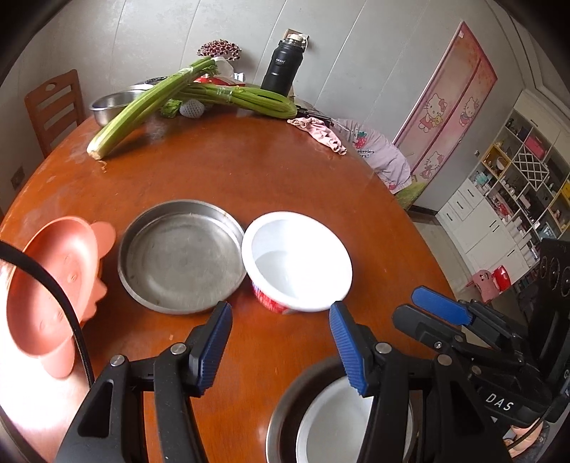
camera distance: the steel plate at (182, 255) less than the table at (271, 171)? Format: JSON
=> {"value": true}
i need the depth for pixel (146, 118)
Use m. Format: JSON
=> {"value_m": 0.313}
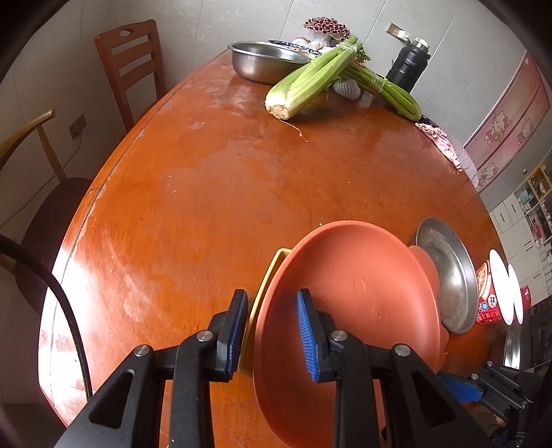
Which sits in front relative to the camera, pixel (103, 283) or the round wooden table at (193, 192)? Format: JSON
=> {"value": "pixel (103, 283)"}
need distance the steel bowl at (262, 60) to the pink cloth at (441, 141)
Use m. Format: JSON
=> {"value_m": 0.553}
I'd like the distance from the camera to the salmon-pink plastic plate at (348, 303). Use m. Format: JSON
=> {"value_m": 0.133}
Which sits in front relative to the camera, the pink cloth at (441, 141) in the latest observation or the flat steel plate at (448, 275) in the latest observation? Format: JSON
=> {"value": "flat steel plate"}
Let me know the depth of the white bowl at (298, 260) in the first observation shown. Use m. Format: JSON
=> {"value_m": 0.254}
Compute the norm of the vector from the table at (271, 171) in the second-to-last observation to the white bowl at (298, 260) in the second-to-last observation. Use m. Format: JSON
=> {"value_m": 0.198}
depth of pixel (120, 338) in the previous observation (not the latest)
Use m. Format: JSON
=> {"value_m": 0.142}
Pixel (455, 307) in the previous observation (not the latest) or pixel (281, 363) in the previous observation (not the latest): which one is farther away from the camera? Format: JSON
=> {"value": "pixel (281, 363) in the previous observation (not the latest)"}
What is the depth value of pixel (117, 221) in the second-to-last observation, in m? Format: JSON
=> {"value_m": 0.211}
